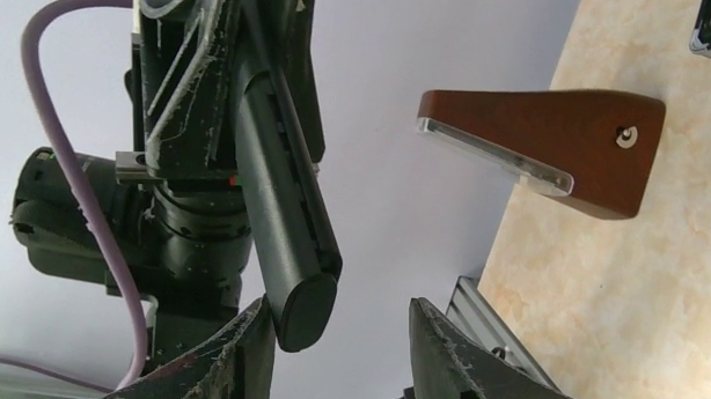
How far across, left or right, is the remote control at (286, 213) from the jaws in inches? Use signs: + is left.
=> 0.5
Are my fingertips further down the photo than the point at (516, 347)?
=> no
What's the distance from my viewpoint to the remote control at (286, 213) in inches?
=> 4.7
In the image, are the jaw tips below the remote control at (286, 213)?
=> yes
